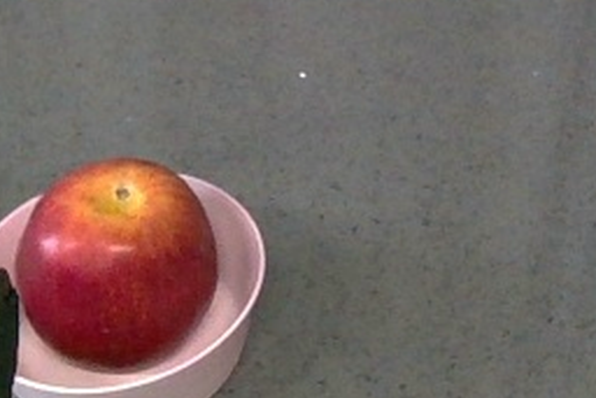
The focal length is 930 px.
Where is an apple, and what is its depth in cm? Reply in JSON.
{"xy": [115, 261], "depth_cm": 33.8}
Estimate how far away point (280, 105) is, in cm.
55.1
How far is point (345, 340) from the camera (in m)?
0.399
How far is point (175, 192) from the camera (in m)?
0.364
